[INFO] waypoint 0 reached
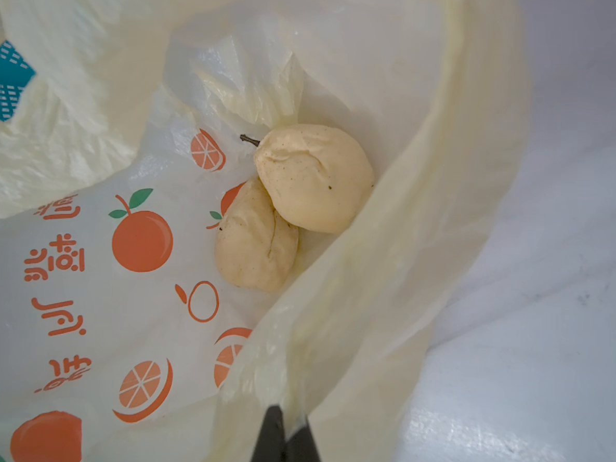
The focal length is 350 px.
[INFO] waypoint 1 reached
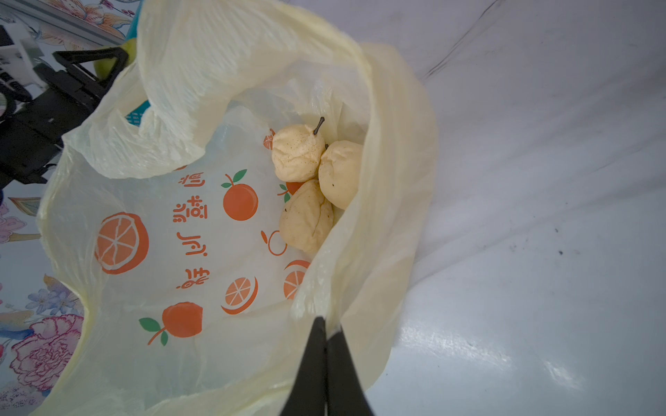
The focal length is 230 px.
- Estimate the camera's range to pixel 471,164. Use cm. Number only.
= 23.3
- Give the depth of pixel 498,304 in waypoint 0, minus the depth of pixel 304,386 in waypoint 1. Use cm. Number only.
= 16.9
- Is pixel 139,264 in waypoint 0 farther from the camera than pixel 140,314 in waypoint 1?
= Yes
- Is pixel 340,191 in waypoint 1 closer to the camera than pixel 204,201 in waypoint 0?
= Yes
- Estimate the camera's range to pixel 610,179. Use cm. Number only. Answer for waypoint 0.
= 20.5
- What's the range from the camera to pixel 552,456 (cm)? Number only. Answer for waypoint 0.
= 22.0
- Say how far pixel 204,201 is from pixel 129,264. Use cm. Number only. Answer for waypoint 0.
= 7.1
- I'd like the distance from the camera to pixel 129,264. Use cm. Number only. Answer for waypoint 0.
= 25.0
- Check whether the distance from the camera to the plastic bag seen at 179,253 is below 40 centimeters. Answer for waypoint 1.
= Yes
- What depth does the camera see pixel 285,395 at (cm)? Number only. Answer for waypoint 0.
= 9.3
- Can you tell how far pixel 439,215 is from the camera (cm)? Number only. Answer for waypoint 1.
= 24.9
